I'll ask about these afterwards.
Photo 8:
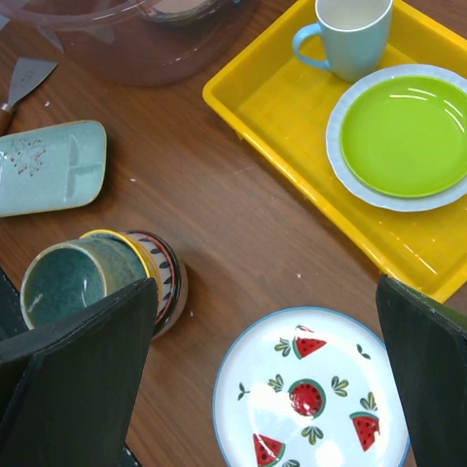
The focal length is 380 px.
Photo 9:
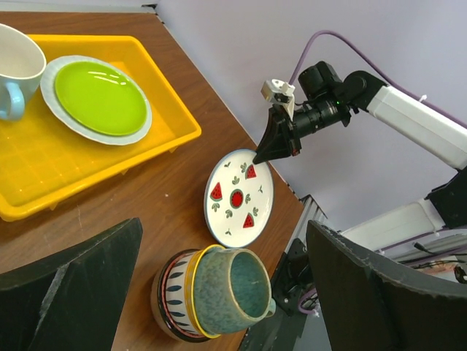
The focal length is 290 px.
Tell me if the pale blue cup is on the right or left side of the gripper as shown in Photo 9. left
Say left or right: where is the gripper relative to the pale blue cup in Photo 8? left
